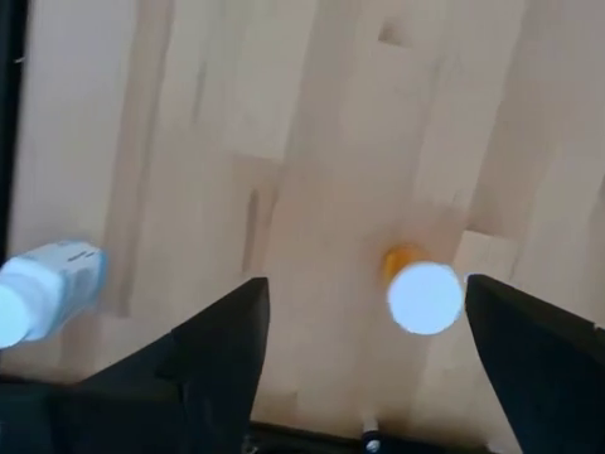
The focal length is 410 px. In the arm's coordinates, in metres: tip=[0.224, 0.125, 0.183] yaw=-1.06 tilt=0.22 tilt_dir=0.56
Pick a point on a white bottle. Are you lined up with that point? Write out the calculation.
White bottle: at (33, 293)
Going straight down, the gripper lands at: (351, 212)
Error right in the image ≈ -0.188 m
Error up in the image ≈ -0.040 m
Image right, in the arm's axes = (cos(yaw), sin(yaw)) = (cos(-1.06), sin(-1.06)) = (0.489, -0.872)
Image up, in the arm's axes = (-sin(yaw), cos(yaw)) = (0.872, 0.489)
Move = error right * image right + error up * image up = -0.188 * (0.489, -0.872) + (-0.040) * (0.872, 0.489) = (-0.127, 0.144) m
Goal = tip + move = (0.224, 0.125) + (-0.127, 0.144) = (0.097, 0.269) m
Length of the move = sqrt((-0.127)^2 + 0.144^2) = 0.192 m
Lined up (within 0.02 m)? 0.192 >= 0.02, so no
